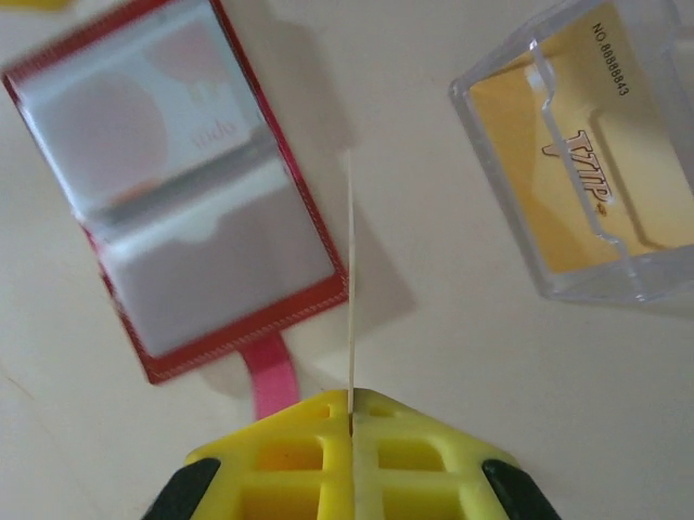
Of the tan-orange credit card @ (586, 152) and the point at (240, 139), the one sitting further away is the point at (240, 139).
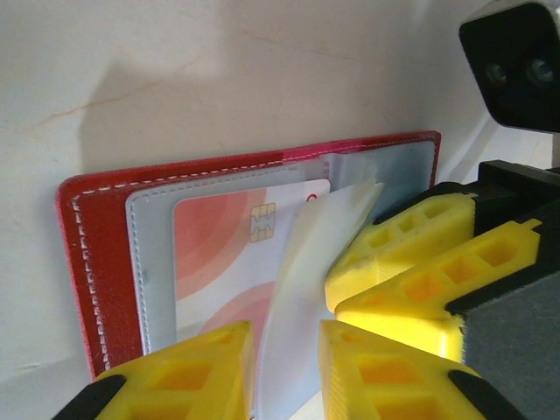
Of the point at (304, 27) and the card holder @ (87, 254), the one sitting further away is the point at (304, 27).
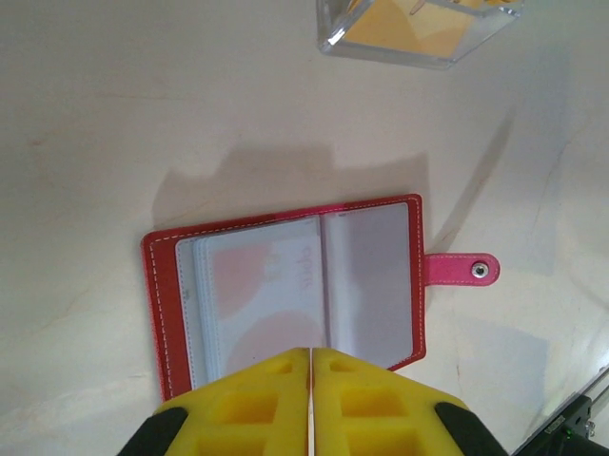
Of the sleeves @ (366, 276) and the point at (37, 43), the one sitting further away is the sleeves @ (366, 276).
